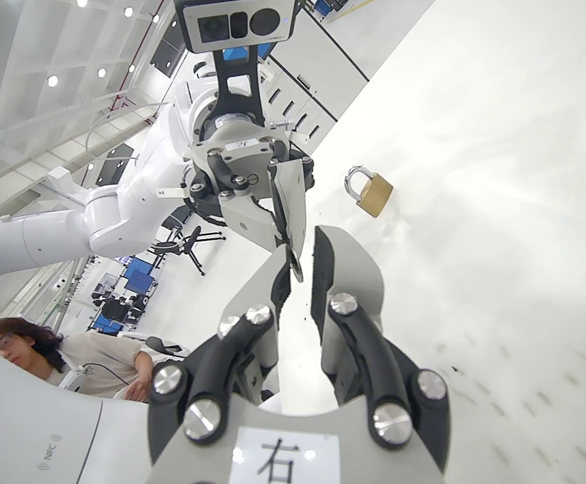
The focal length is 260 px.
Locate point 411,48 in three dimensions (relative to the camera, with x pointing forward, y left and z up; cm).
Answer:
(44.9, -21.1, 34.3)

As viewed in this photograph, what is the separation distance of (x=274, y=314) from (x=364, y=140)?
16.19 inches

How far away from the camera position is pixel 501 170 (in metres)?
0.21

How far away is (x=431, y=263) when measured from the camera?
223mm

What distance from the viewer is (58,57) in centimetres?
337.7

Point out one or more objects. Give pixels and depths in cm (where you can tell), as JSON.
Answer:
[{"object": "key", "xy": [295, 267]}, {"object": "brass lock", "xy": [374, 192], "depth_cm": 30.6}]

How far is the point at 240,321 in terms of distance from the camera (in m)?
0.08

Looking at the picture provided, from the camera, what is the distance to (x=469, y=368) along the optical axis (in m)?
0.16

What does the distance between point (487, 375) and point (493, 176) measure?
157 millimetres

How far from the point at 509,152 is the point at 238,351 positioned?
0.26m

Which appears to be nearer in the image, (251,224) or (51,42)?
(251,224)

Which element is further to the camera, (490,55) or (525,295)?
(490,55)

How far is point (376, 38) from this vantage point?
257.7 centimetres

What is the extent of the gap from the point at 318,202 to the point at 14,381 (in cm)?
50.3

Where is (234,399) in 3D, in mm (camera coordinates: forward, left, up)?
(61, 14, -39)

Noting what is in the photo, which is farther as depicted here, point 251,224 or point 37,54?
point 37,54

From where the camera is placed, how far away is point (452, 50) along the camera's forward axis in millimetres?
347

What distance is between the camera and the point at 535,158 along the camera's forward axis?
0.19m
